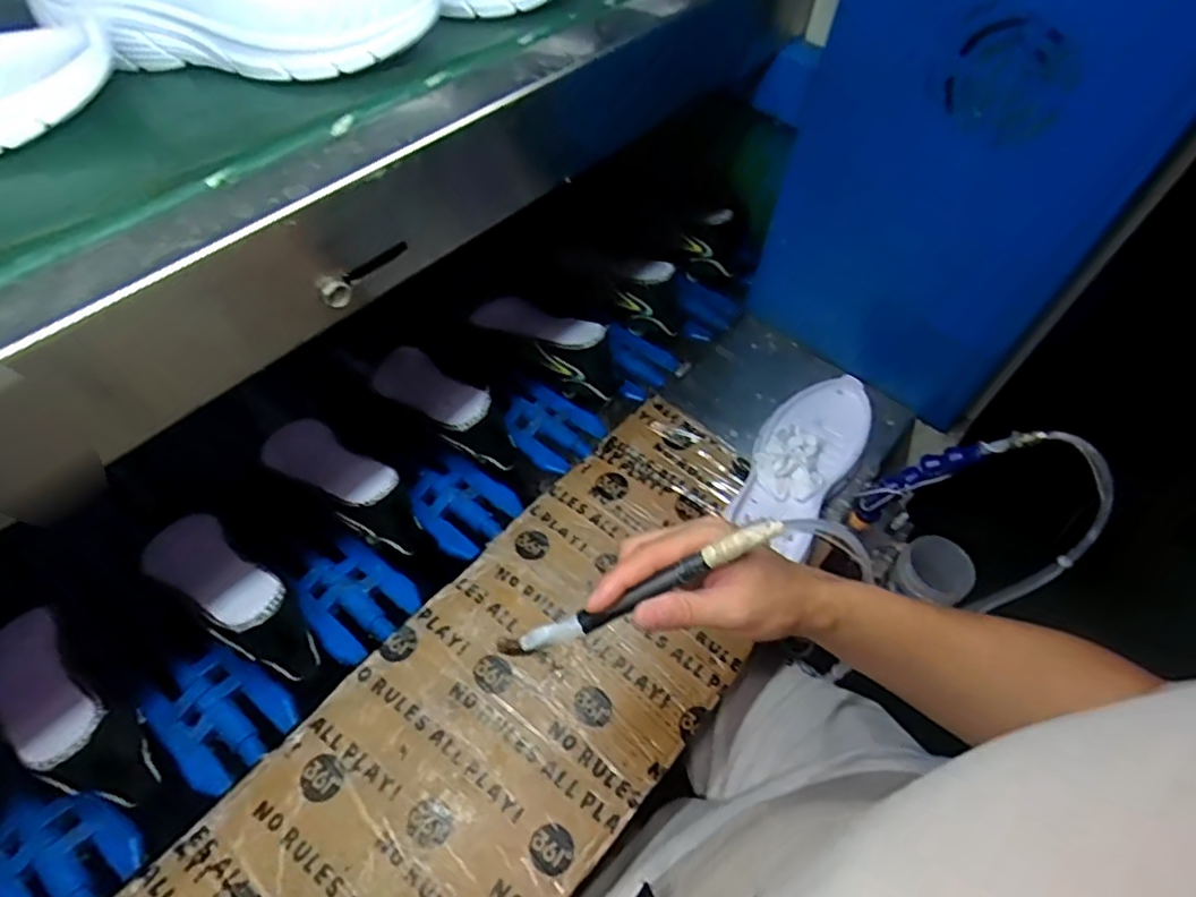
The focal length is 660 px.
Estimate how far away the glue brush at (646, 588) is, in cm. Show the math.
Edges: (508, 654), (784, 523)
Physical size across the line of sight ≈ 18.1 cm
Size in pixels = √((784 − 508)² + (654 − 523)²) = 306 px
Distance = focal length × physical size ÷ size in pixels = 660 × 18.1 ÷ 306 = 39.0 cm
